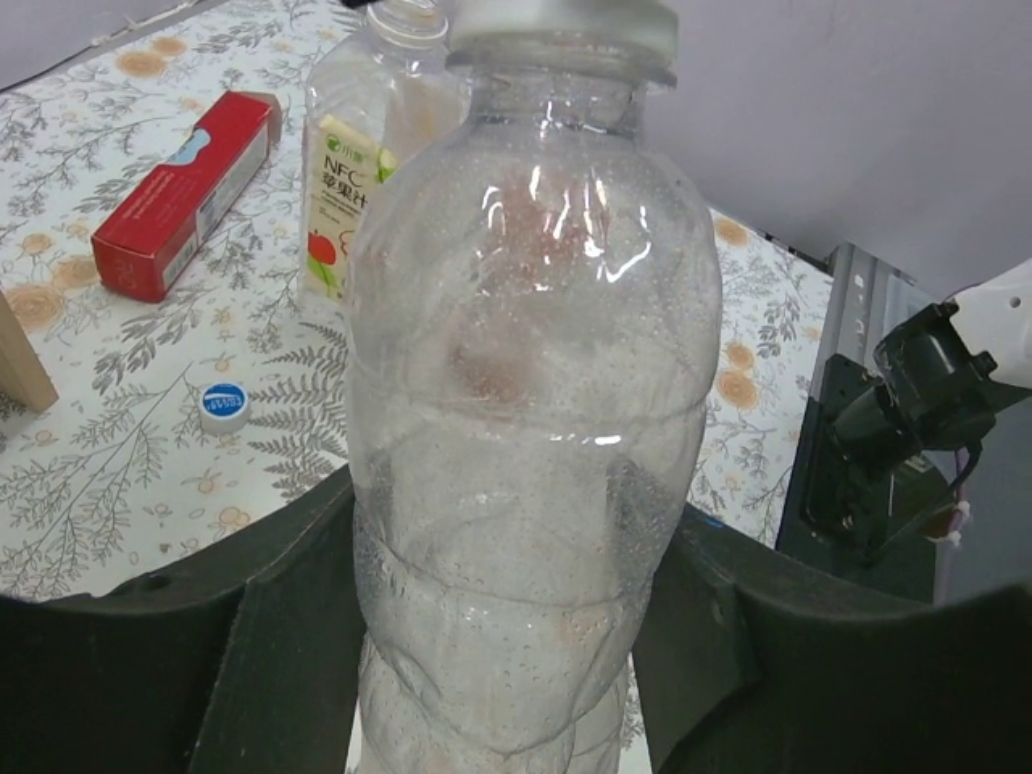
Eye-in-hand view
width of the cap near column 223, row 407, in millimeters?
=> My estimate is 29 mm.
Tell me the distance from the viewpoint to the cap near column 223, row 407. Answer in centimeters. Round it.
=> About 39 cm.
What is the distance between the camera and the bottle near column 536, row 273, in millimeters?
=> I'd estimate 75 mm.
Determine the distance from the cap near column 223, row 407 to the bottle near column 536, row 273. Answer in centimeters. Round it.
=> The distance is about 36 cm.
